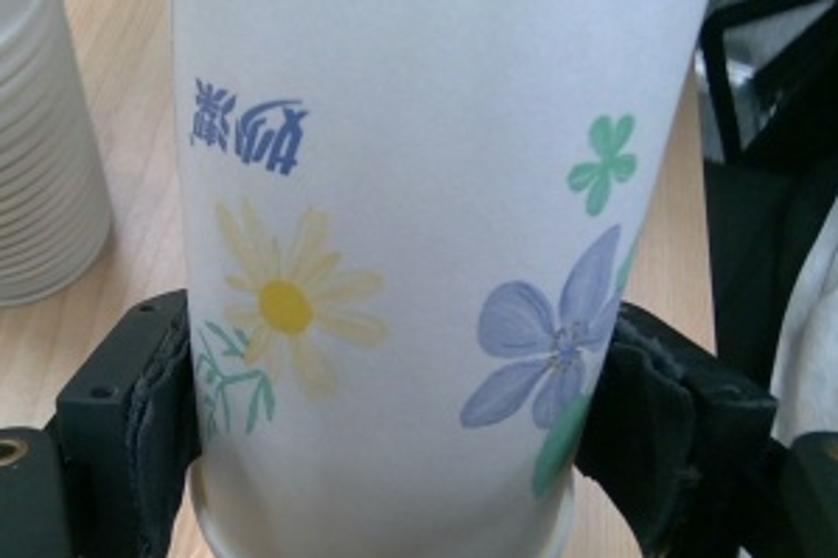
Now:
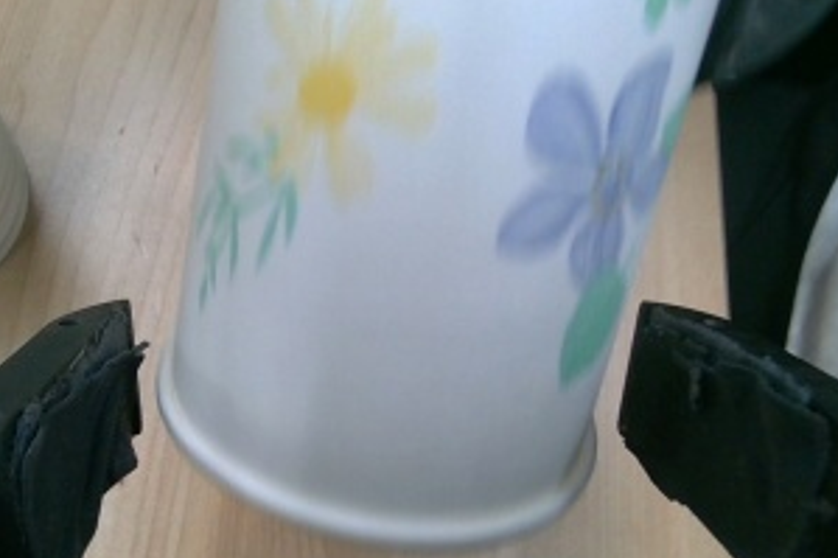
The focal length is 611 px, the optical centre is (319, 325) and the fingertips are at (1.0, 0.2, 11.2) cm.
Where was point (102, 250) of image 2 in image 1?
[168, 270]
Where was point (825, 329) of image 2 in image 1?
[802, 376]
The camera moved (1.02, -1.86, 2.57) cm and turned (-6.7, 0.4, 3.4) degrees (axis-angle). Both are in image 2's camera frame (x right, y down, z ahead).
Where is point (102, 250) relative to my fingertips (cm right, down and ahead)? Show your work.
In image 1: (168, 270)
Lens distortion: small
Without the rotation = (168, 270) rotated by (6.7, -0.4, -3.4) degrees = (156, 206)
Shift in x = 156 − 102 = 54 px
Pixels from centre = 156 − 319 = -163 px
Depth = (focal length × move right − pixels from centre × move ahead) / shift = (611 × 1.02 − (-163) × 2.57) / 54 = (623.22 − (-418.91)) / 54 = 1042.13 / 54 = 19.3 cm
Right of the camera = (x − centre x) × depth / focal length = (102 − 319) × 19.3 / 611 = -6.9 cm
Down from the camera = (y − centre y) × depth / focal length = (250 − 325) × 19.3 / 611 = -2.4 cm
From the fingertips = (right, down, depth) − fingertips = (-6.9, -2.4, 19.3) − (1.0, 0.2, 11.2) = (-7.9, -2.6, 8.1) cm
Between the fingers? no
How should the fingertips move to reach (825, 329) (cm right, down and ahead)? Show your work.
In image 1: (802, 376)
Lens distortion: small
Without the rotation = (802, 376) rotated by (6.7, -0.4, -3.4) degrees = (795, 276)
Shift in y = 276 − 329 = -53 px
Pixels from centre = 276 − 325 = -49 px
Depth = (focal length × move down − pixels from centre × move ahead) / shift = (611 × (-1.86) − (-49) × 2.57) / (-53) = (-1136.46 − (-125.93)) / (-53) = -1010.53 / (-53) = 19.1 cm
Right of the camera ≈ 16.0 cm
Down from the camera ≈ 0.1 cm
From the fingertips = (right, down, depth) − fingertips = (16.0, 0.1, 19.1) − (1.0, 0.2, 11.2) = (15.0, -0.1, 7.9) cm
Between the fingers? no
